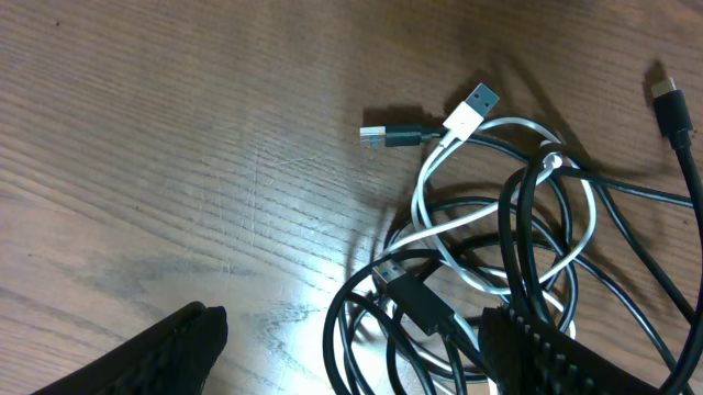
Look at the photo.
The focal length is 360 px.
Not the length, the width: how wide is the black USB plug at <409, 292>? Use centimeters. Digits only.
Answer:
1.5
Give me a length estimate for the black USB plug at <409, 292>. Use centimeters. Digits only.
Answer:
3.8
